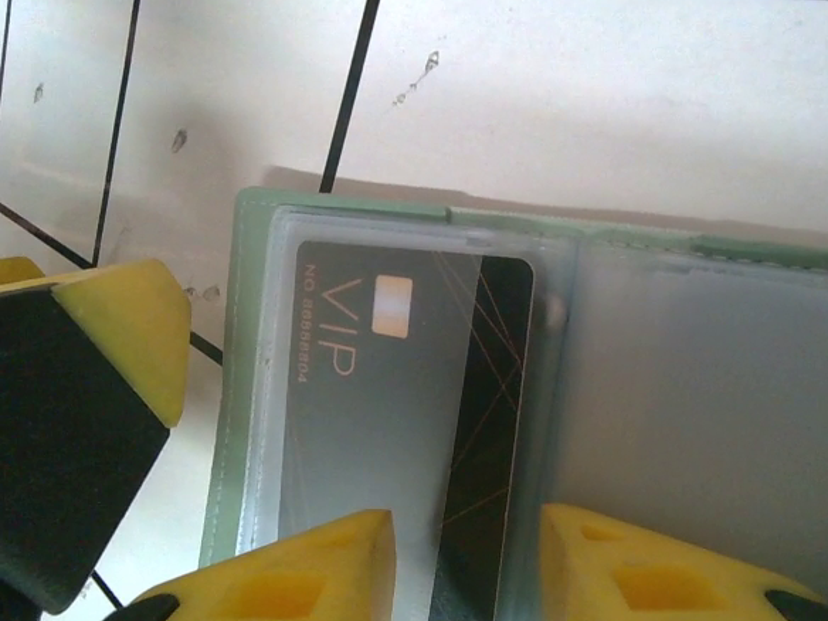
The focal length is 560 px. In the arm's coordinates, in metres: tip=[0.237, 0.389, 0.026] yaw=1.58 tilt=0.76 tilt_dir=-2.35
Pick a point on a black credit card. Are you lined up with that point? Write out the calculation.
Black credit card: at (376, 410)
Going straight down, the gripper lands at: (491, 524)
Error right in the image ≈ -0.025 m
Error up in the image ≈ 0.019 m
Image right, in the arm's axes = (cos(yaw), sin(yaw)) = (cos(1.58), sin(1.58)) = (-0.009, 1.000)
Image up, in the arm's axes = (-sin(yaw), cos(yaw)) = (-1.000, -0.009)
Move = error right × image right + error up × image up = -0.025 × (-0.009, 1.000) + 0.019 × (-1.000, -0.009) = (-0.019, -0.025) m
Goal = tip + move = (0.237, 0.389) + (-0.019, -0.025) = (0.218, 0.364) m
Distance to move = √((-0.019)² + (-0.025)²) = 0.031 m
Lined up (within 0.02 m)? 0.031 ≥ 0.02, so no
